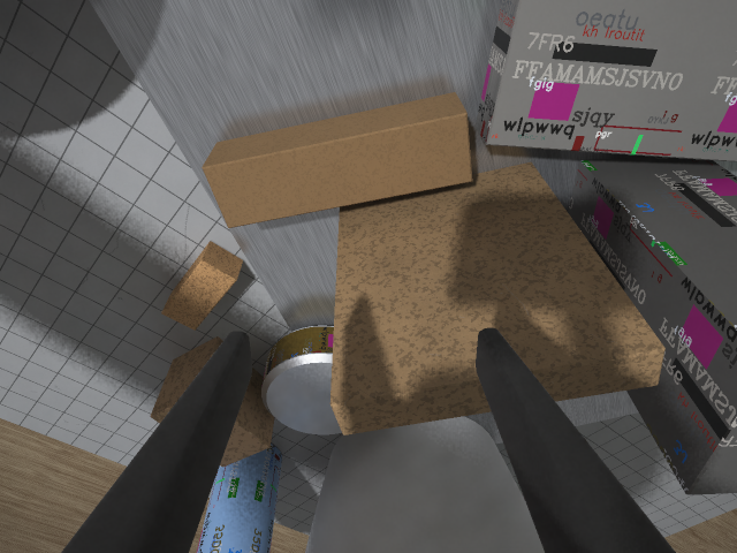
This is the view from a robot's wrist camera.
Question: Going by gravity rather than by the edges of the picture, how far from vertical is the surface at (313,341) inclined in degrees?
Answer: 0°

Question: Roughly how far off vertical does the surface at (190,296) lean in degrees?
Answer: 90°

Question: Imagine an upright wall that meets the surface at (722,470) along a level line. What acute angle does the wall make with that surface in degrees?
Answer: 90°

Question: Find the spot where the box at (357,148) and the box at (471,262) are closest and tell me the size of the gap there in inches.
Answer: 0.5 in

